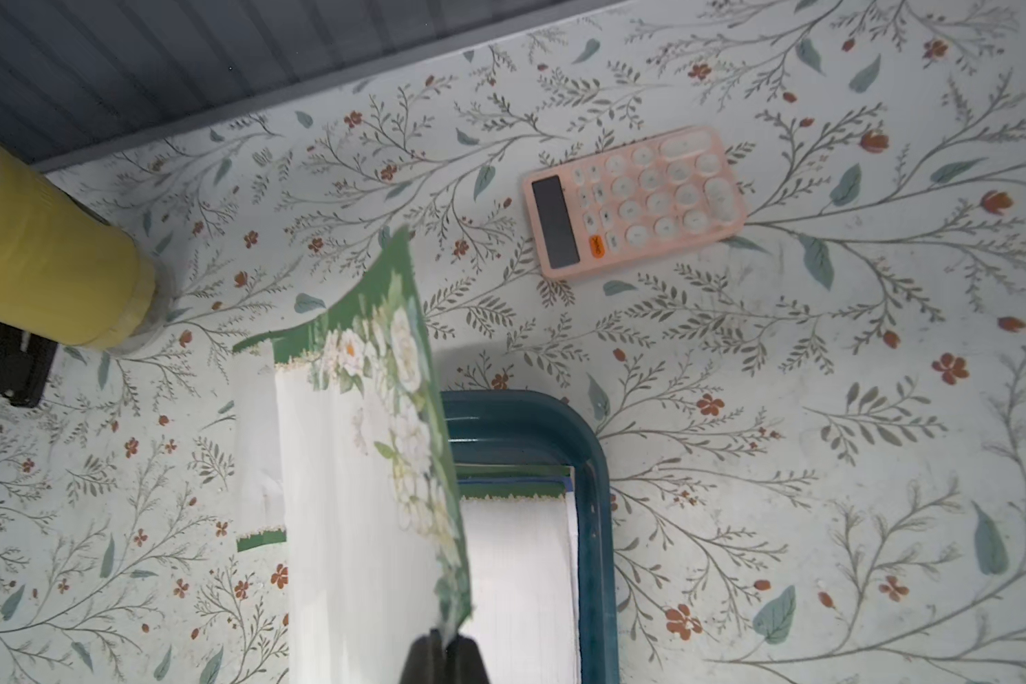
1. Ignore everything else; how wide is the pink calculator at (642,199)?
8.7 centimeters
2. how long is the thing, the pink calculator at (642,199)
14.3 centimeters
